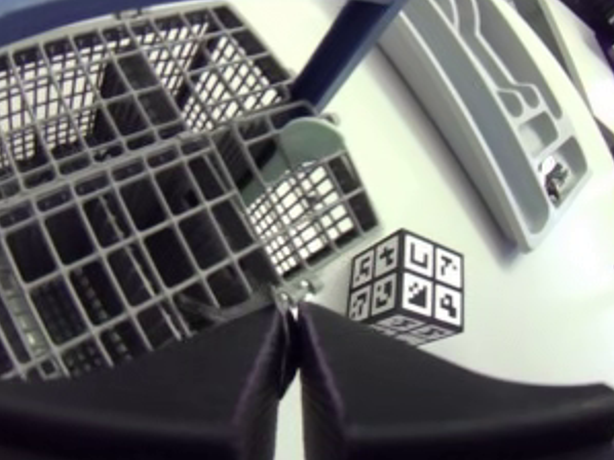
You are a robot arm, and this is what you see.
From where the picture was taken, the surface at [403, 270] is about 0.293 metres away.
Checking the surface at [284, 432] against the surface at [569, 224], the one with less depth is the surface at [284, 432].
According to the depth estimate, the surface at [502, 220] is 0.451 metres from the camera.
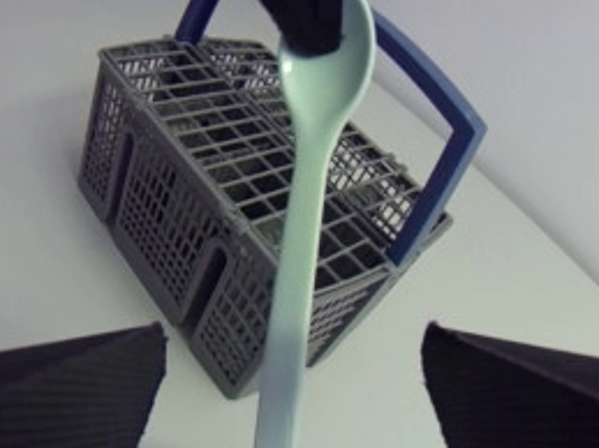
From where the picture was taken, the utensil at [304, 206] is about 0.121 metres away.
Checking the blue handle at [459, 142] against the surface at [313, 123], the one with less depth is the surface at [313, 123].
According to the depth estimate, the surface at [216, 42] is 0.381 metres from the camera.
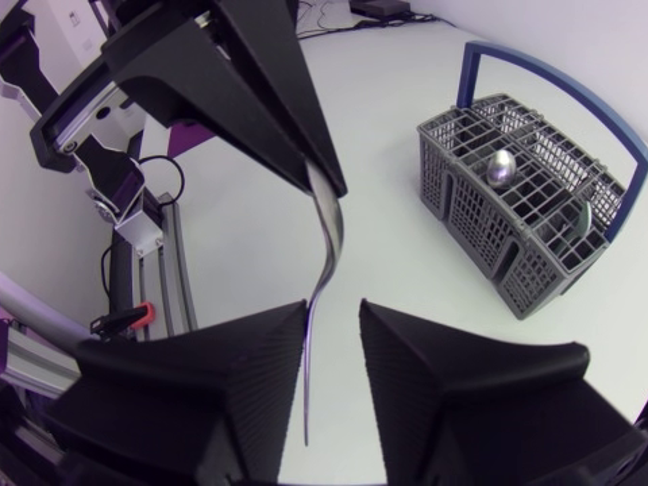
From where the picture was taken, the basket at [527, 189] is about 0.234 metres away.
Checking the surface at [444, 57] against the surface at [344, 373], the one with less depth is the surface at [344, 373].
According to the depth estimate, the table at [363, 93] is 0.569 metres from the camera.
